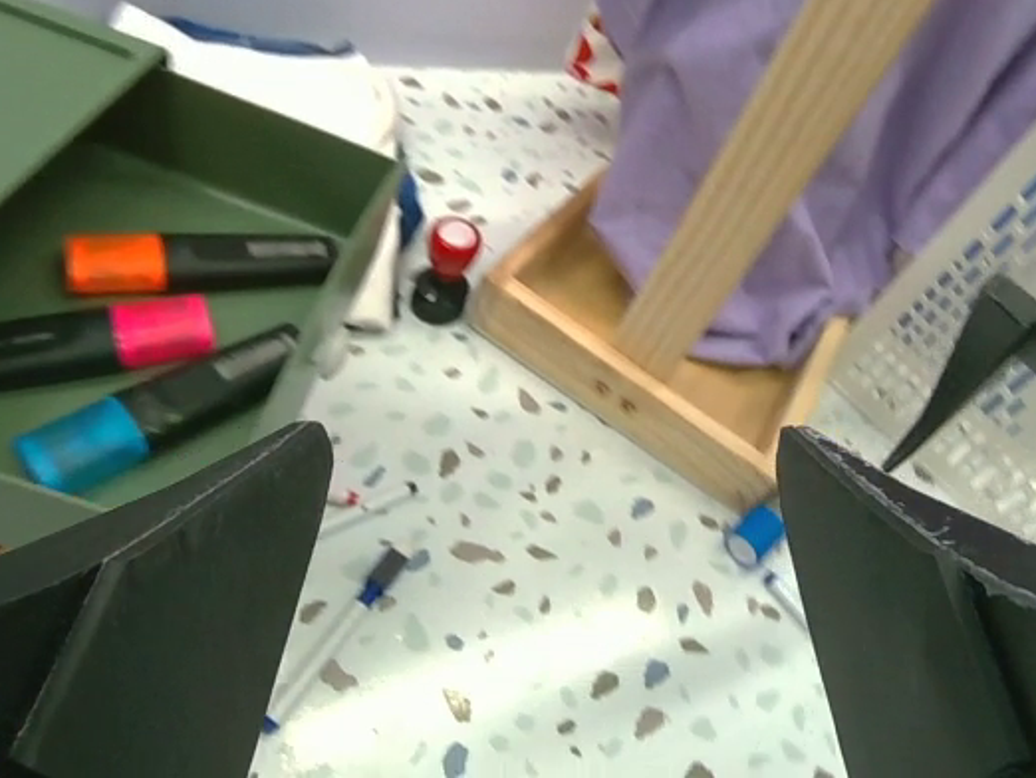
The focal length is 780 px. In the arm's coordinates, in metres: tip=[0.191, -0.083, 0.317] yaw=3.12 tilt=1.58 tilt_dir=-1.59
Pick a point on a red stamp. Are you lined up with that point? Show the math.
Red stamp: pixel (453, 243)
Spot straight below the gripper: (377, 774)
Gap right in the image ≈ -0.011 m, after correcting for the viewing angle (in raw pixels, the point is right of the landing spot)
Gap up in the image ≈ 0.286 m
Image right, in the arm's axes = (cos(yaw), sin(yaw)) = (cos(3.12), sin(3.12)) = (-1.000, 0.022)
Image up, in the arm's axes = (-sin(yaw), cos(yaw)) = (-0.022, -1.000)
Move = gap right · image right + gap up · image up = -0.011 · (-1.000, 0.022) + 0.286 · (-0.022, -1.000) = (0.005, -0.286) m
Target = tip + move = (0.191, -0.083) + (0.005, -0.286) = (0.196, -0.369) m
Distance to move = √(0.005² + (-0.286)²) = 0.286 m
Lined up (within 0.02 m)? 0.286 ≥ 0.02, so no
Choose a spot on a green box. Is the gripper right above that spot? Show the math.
Green box: pixel (187, 163)
Spot straight below the gripper: (377, 774)
Gap right in the image ≈ -0.143 m
Gap up in the image ≈ 0.209 m
Image right, in the arm's axes = (cos(yaw), sin(yaw)) = (cos(3.12), sin(3.12)) = (-1.000, 0.022)
Image up, in the arm's axes = (-sin(yaw), cos(yaw)) = (-0.022, -1.000)
Move = gap right · image right + gap up · image up = -0.143 · (-1.000, 0.022) + 0.209 · (-0.022, -1.000) = (0.138, -0.212) m
Target = tip + move = (0.191, -0.083) + (0.138, -0.212) = (0.329, -0.295) m
Distance to move = √(0.138² + (-0.212)²) = 0.253 m
Lined up (within 0.02 m)? 0.253 ≥ 0.02, so no
